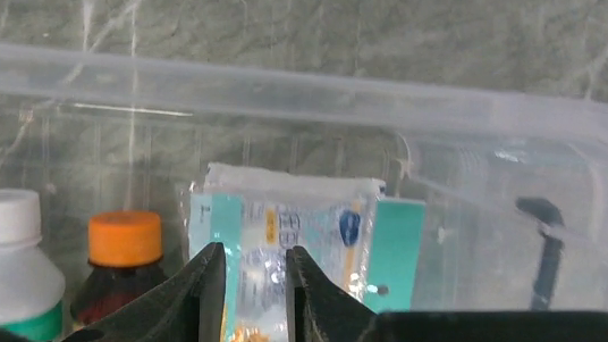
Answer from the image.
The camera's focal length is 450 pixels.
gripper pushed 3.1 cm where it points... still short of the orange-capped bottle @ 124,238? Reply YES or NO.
NO
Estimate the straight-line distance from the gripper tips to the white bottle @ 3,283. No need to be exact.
That's about 4 in.
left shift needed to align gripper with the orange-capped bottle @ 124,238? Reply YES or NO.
YES
